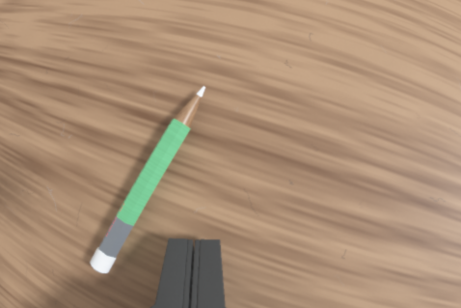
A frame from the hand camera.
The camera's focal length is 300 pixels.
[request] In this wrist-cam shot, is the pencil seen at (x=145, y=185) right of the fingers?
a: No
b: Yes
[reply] a
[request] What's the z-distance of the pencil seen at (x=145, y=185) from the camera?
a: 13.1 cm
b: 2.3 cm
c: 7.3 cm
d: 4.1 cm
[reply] a
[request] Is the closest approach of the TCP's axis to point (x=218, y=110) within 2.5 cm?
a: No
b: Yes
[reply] a
